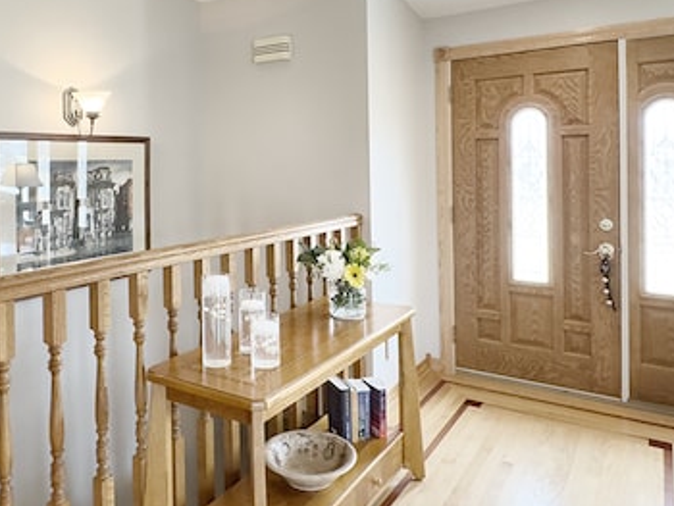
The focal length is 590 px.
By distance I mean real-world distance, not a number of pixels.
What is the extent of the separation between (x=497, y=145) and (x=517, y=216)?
1.46 ft

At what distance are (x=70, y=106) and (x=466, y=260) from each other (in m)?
2.54

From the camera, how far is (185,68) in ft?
11.5

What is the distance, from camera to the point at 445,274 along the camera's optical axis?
3967 mm

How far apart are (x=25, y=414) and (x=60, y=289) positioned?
1568 mm

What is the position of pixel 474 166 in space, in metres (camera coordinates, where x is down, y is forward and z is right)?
(-0.54, 3.84, 0.83)

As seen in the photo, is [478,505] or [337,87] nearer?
[478,505]

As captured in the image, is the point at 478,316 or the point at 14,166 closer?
the point at 14,166

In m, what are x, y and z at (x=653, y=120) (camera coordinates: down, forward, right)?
(-0.71, 3.43, 1.66)

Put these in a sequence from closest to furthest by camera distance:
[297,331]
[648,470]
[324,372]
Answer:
[324,372], [297,331], [648,470]

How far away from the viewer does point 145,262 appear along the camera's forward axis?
159 cm

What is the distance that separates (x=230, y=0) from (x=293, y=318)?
2.12m

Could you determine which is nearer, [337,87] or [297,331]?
[297,331]

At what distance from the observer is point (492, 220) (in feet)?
12.6

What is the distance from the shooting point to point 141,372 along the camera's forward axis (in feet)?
5.39

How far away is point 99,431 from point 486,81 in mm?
3112

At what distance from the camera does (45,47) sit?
8.83 feet

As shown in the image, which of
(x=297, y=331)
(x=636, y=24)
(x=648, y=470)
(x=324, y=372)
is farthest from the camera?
(x=636, y=24)

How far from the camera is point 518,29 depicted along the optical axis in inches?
144

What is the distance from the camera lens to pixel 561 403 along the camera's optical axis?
3567 millimetres

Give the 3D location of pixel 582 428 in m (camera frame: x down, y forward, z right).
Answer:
(0.89, 3.25, 1.23)

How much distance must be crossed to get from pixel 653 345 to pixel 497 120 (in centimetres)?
153

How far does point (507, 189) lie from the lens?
3.76m
